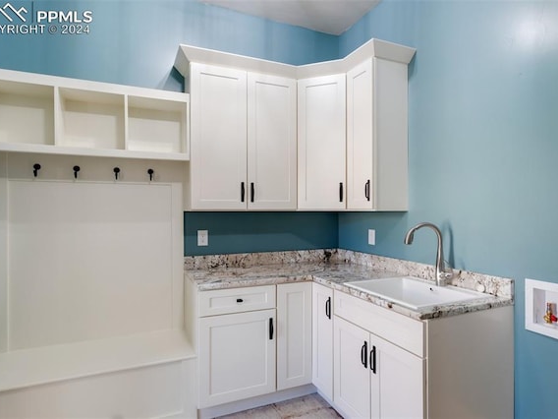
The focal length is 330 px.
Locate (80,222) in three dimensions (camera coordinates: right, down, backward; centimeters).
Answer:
(-139, 9, -229)

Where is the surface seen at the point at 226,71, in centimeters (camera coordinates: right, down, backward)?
(-37, -97, -230)

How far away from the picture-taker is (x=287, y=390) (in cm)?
232

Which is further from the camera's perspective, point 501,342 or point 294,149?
point 294,149

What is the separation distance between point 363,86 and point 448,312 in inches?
59.6

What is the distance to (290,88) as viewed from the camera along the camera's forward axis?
8.15 ft

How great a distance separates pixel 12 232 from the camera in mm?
2142

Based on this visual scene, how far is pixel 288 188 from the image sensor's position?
98.5 inches

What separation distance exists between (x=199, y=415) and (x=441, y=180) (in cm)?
213

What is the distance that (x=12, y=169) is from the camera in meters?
2.13

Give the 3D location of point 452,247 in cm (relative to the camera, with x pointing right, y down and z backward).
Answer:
(102, 22, -190)

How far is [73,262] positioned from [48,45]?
1.46m

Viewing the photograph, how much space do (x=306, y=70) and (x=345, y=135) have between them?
1.95ft

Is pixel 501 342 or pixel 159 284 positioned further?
pixel 159 284

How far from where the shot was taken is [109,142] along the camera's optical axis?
232cm

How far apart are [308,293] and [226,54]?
5.76 feet

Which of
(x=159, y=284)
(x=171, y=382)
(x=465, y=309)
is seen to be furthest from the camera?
(x=159, y=284)

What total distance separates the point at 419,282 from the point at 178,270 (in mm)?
1728

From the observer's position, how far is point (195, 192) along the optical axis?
2.24 meters

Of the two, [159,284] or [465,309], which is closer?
[465,309]

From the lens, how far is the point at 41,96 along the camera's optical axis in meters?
2.16

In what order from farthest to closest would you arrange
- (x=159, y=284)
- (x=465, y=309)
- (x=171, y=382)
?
(x=159, y=284) → (x=171, y=382) → (x=465, y=309)

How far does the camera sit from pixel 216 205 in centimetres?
229
